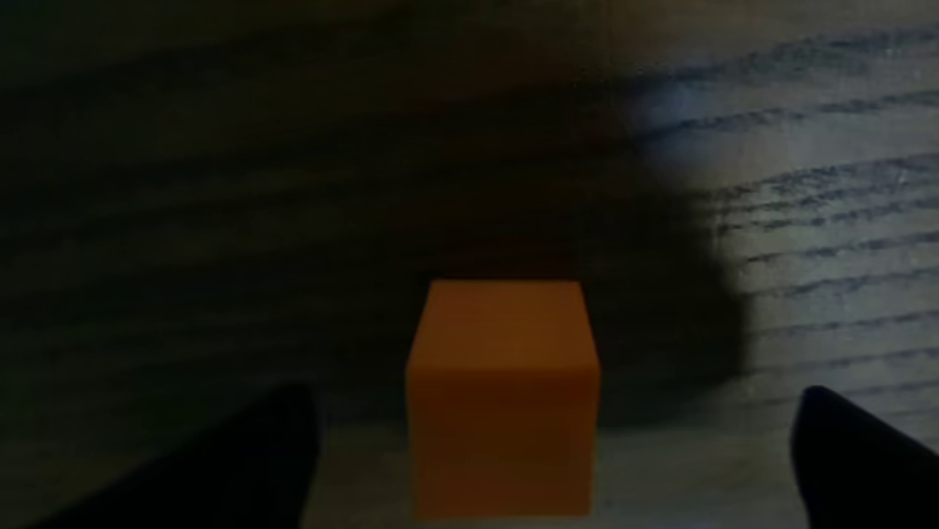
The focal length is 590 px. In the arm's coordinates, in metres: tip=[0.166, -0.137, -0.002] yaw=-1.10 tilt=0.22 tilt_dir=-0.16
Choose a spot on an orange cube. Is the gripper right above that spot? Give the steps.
Orange cube: at (505, 364)
Going straight down, the gripper lands at: (548, 421)
Error right in the picture: about -0.006 m
Error up in the picture: about 0.020 m
Picture right, in the arm's axes = (cos(yaw), sin(yaw)) = (cos(-1.10), sin(-1.10)) = (0.454, -0.891)
Picture up, in the arm's axes = (-sin(yaw), cos(yaw)) = (0.891, 0.454)
Move = error right * picture right + error up * picture up = -0.006 * (0.454, -0.891) + 0.020 * (0.891, 0.454) = (0.015, 0.014) m
Target = tip + move = (0.166, -0.137) + (0.015, 0.014) = (0.181, -0.123) m
Length of the move = sqrt(0.015^2 + 0.014^2) = 0.021 m
Lined up (within 0.02 m)? 0.021 >= 0.02, so no
